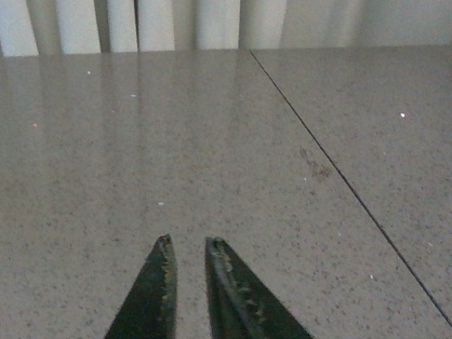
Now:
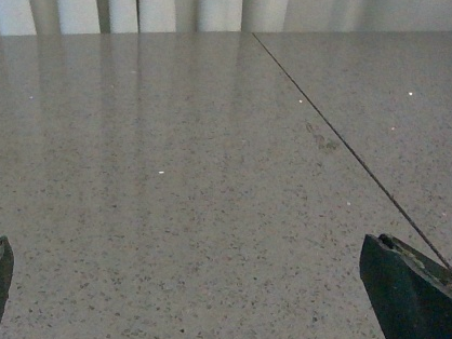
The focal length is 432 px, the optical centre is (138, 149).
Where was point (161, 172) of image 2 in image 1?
[161, 203]
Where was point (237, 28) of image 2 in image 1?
[234, 46]
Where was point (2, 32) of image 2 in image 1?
[5, 53]
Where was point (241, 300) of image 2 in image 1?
hidden
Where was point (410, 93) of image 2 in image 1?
[402, 114]
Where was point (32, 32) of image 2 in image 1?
[35, 53]
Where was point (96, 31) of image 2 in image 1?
[97, 51]
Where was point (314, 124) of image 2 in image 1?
[308, 150]
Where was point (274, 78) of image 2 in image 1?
[270, 99]
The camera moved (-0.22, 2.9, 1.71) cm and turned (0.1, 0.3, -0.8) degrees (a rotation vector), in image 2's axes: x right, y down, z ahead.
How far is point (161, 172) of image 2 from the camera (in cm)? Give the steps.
Same point in image 1: (161, 203)
Lens distortion: small
Corrected for the turn = (161, 203) rotated by (-0.1, -0.3, 0.8) degrees = (158, 204)
Parallax in y = 204 - 172 = 32 px
Pixels from centre = 204 - 149 = 55 px
Depth = (focal length × move down - pixels from centre × move ahead) / parallax = (432 × 2.9 - 55 × 1.71) / 32 = (1252.8 - 94.05) / 32 = 1158.75 / 32 = 36.2 cm
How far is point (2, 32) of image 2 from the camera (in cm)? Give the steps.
Same point in image 1: (5, 53)
Lens distortion: small
Corrected for the turn = (5, 53) rotated by (-0.1, -0.3, 0.8) degrees = (4, 52)
Parallax in y = 52 - 32 = 20 px
Pixels from centre = 52 - 149 = -97 px
Depth = (focal length × move down - pixels from centre × move ahead) / parallax = (432 × 2.9 - (-97) × 1.71) / 20 = (1252.8 - (-165.87)) / 20 = 1418.67 / 20 = 70.9 cm
